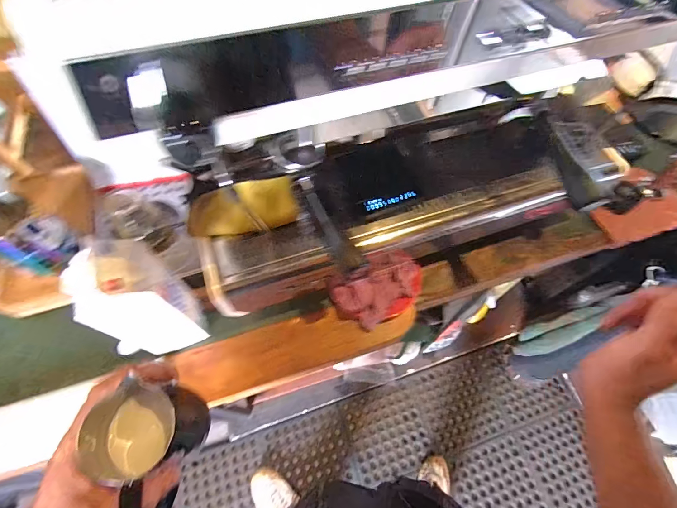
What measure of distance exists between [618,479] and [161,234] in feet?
2.21

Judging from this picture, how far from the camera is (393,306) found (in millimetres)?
533

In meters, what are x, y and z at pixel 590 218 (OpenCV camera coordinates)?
(0.511, -0.072, 0.662)

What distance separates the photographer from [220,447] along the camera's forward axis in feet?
3.97

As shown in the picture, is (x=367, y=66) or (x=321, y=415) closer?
(x=367, y=66)

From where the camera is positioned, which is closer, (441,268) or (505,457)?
(441,268)

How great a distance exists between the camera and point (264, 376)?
542mm

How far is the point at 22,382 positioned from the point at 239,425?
858 millimetres

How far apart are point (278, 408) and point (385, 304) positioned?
928 mm

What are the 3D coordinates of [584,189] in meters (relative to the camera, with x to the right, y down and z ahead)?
(0.285, -0.074, 0.377)

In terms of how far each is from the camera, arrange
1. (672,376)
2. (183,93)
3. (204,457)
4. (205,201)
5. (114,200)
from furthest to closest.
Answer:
(204,457), (114,200), (205,201), (672,376), (183,93)

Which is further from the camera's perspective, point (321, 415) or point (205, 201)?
point (321, 415)

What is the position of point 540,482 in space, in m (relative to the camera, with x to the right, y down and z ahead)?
(0.726, 0.821, 1.174)

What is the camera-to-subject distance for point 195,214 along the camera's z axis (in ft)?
1.43

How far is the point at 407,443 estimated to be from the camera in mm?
1226

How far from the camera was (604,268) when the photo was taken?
3.689 feet

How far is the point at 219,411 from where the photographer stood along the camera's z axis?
48.41 inches

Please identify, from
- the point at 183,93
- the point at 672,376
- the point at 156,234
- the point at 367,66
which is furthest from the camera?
the point at 156,234

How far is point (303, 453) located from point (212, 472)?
1.092 ft

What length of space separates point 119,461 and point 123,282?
16.4 cm

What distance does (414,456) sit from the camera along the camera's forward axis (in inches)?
47.73

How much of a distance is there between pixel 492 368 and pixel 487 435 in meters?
0.26

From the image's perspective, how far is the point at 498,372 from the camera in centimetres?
136.2
